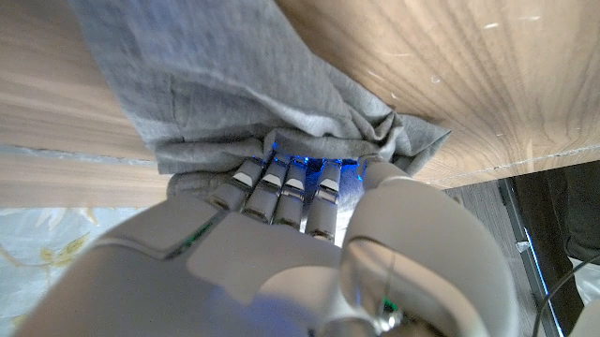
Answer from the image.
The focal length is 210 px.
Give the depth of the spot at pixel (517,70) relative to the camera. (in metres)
0.138
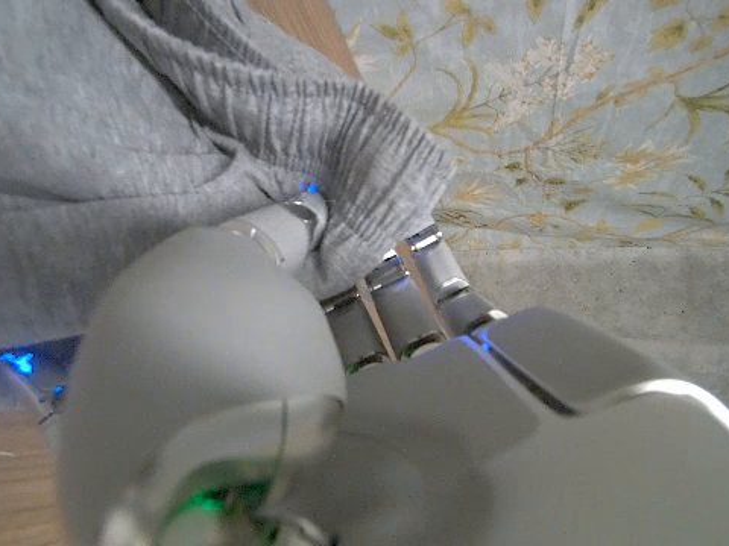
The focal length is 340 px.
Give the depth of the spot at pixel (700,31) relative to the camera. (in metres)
0.377
